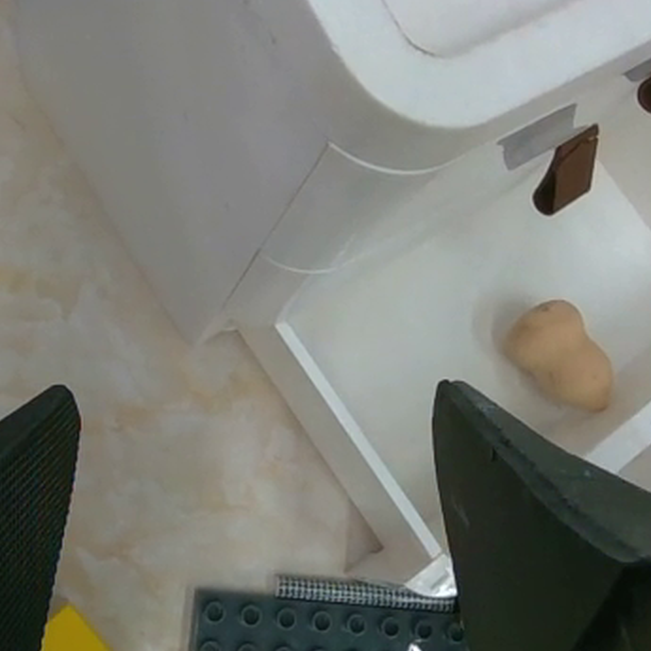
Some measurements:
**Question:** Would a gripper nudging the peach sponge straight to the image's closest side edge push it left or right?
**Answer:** right

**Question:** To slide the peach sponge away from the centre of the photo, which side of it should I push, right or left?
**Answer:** left

